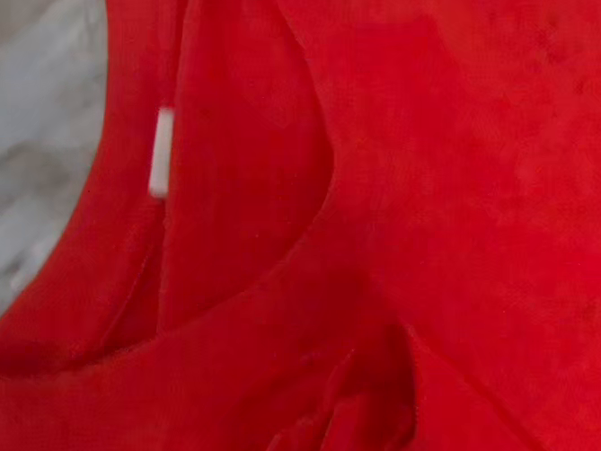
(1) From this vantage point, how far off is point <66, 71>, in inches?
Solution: 9.1 inches
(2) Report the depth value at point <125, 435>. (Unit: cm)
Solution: 18.8 centimeters
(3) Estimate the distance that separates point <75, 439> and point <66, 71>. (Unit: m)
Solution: 0.116 meters
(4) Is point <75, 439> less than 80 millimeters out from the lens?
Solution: no
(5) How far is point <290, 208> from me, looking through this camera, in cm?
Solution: 21.6 centimeters
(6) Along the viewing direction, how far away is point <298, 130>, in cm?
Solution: 22.5 centimeters
